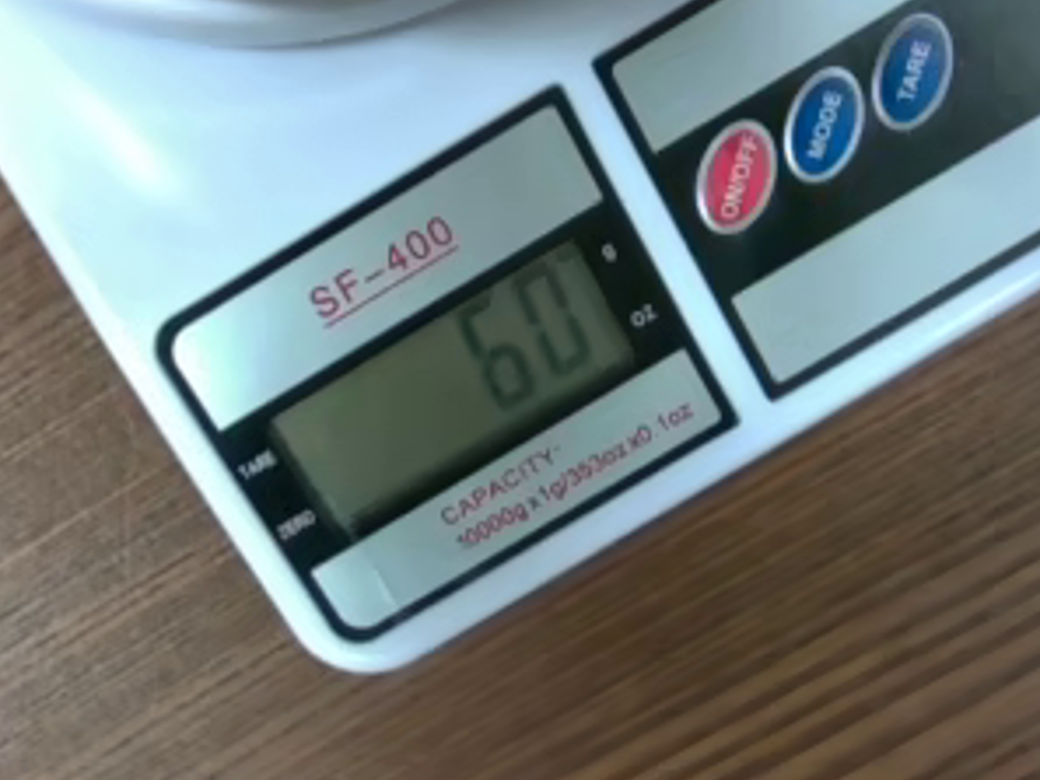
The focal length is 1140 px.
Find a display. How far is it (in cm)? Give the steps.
Location: (509, 358)
Endpoints: (304, 481), (605, 301)
Size in the image = √((605 − 304)² + (481 − 301)²) = 351 px
Physical size ≈ 5.0 cm
Depth = focal length × physical size ÷ size in the image = 1140 × 5.0 ÷ 351 = 16.2 cm
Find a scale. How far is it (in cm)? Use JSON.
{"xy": [498, 253], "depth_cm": 16.1}
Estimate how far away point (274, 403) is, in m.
0.163
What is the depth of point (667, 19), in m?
0.156
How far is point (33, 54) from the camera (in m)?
0.155
